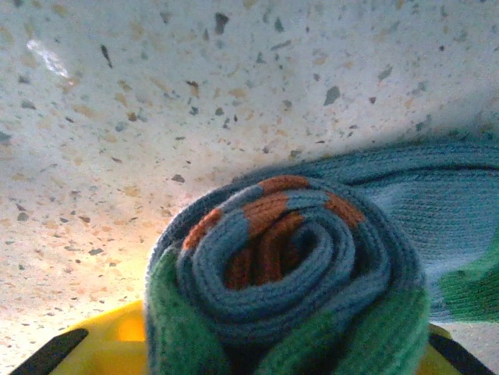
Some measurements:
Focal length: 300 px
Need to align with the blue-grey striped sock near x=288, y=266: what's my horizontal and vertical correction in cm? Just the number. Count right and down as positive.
[+0.8, -2.2]

